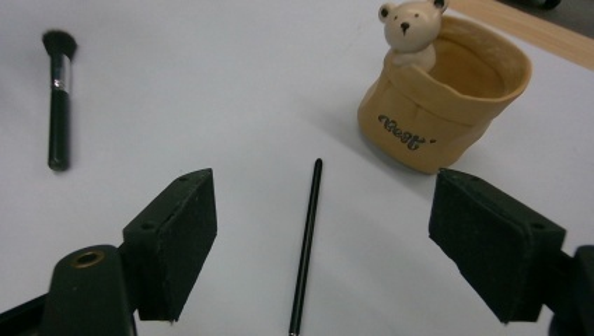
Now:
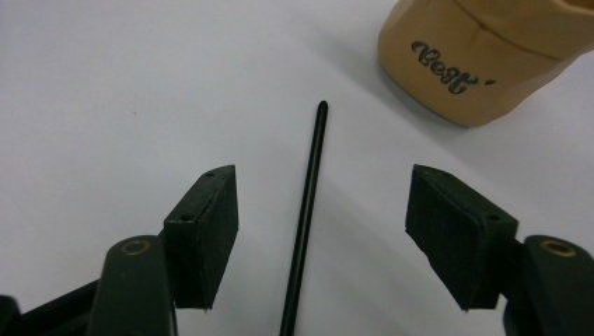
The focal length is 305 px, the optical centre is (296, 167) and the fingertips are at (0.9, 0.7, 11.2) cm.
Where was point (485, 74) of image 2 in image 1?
[428, 136]
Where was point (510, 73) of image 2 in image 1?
[444, 135]
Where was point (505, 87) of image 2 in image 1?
[444, 144]
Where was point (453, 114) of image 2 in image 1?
[416, 164]
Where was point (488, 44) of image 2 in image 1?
[424, 117]
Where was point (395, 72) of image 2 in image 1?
[371, 136]
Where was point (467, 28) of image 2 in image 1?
[409, 107]
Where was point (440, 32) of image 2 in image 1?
[394, 109]
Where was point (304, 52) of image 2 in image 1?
[304, 123]
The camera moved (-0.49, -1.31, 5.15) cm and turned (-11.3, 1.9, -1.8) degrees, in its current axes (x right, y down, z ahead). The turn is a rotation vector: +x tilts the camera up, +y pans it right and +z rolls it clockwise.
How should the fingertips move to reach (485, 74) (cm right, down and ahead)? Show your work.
Match in image 1: (428, 136)
Lens distortion: small
With the camera's turn undone = (428, 136) rotated by (11.3, -1.9, 1.8) degrees = (423, 78)
Parallax in x = 423 - 485 = -62 px
Pixels from centre = 423 - 296 = 127 px
Depth = (focal length * move right - pixels from centre * move ahead) / parallax = (305 * (-0.49) - 127 * 5.15) / (-62) = (-149.45 - 654.05) / (-62) = -803.5 / (-62) = 13.0 cm
Right of the camera = (x - centre x) * depth / focal length = (485 - 296) * 13.0 / 305 = 8.1 cm
Down from the camera = (y - centre y) * depth / focal length = (74 - 167) * 13.0 / 305 = -4.0 cm
From the fingertips = (right, down, depth) - fingertips = (8.1, -4.0, 13.0) - (0.9, 0.7, 11.2) = (7.2, -4.7, 1.8) cm
Between the fingers? no
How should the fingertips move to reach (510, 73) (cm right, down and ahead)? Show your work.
Match in image 1: (444, 135)
Lens distortion: small
With the camera's turn undone = (444, 135) rotated by (11.3, -1.9, 1.8) degrees = (439, 78)
Parallax in x = 439 - 510 = -71 px
Pixels from centre = 439 - 296 = 143 px
Depth = (focal length * move right - pixels from centre * move ahead) / parallax = (305 * (-0.49) - 143 * 5.15) / (-71) = (-149.45 - 736.45) / (-71) = -885.9 / (-71) = 12.5 cm
Right of the camera = (x - centre x) * depth / focal length = (510 - 296) * 12.5 / 305 = 8.8 cm
Down from the camera = (y - centre y) * depth / focal length = (73 - 167) * 12.5 / 305 = -3.9 cm
From the fingertips = (right, down, depth) - fingertips = (8.8, -3.9, 12.5) - (0.9, 0.7, 11.2) = (7.9, -4.6, 1.3) cm
Between the fingers? no
